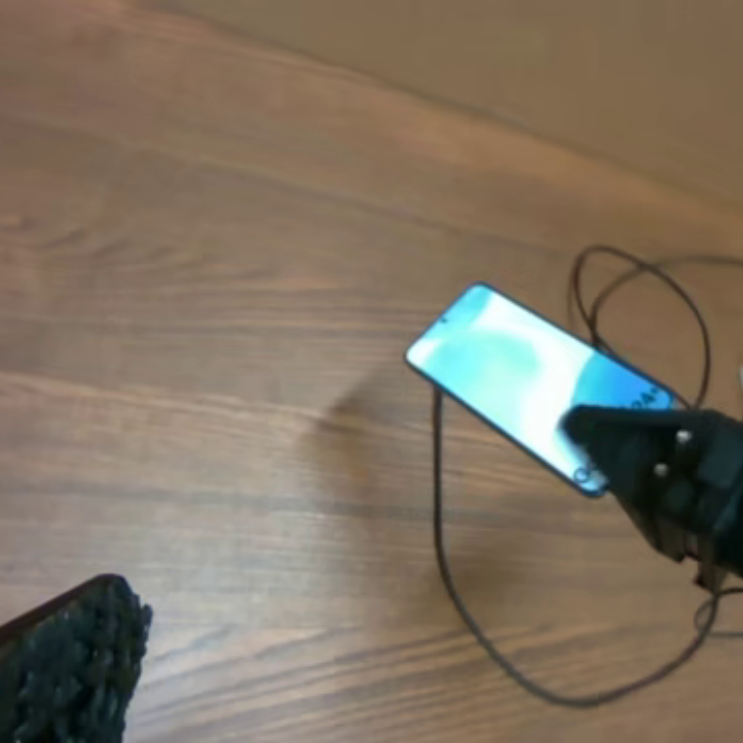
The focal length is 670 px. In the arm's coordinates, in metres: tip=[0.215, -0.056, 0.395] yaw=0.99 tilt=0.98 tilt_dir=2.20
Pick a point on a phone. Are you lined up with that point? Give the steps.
Phone: pixel (504, 362)
Going straight down, the gripper lands at: (161, 658)
Offset right in the image ~ 0.146 m
Offset up in the image ~ 0.168 m
Image right, in the arm's axes = (cos(yaw), sin(yaw)) = (cos(0.99), sin(0.99)) = (0.549, 0.836)
Image up, in the arm's axes = (-sin(yaw), cos(yaw)) = (-0.836, 0.549)
Move = offset right * image right + offset up * image up = 0.146 * (0.549, 0.836) + 0.168 * (-0.836, 0.549) = (-0.060, 0.214) m
Target = tip + move = (0.215, -0.056) + (-0.060, 0.214) = (0.155, 0.158) m
Length of the move = sqrt((-0.060)**2 + 0.214**2) = 0.222 m
Lined up (within 0.02 m)? 0.222 >= 0.02, so no
